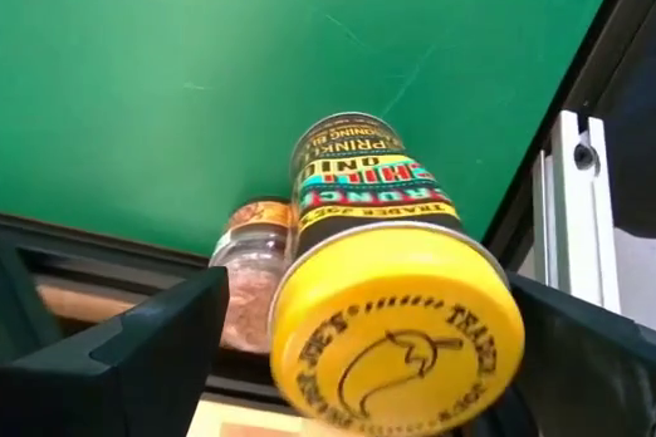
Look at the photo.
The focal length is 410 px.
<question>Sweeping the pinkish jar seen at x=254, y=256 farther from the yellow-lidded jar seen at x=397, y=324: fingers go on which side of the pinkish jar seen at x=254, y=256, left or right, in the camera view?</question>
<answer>right</answer>
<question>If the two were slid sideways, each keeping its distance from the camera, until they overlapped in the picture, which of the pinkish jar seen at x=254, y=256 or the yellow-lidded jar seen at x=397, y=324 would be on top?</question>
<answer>the yellow-lidded jar</answer>
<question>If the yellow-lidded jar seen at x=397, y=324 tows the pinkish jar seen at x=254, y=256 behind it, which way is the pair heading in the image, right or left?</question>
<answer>right</answer>
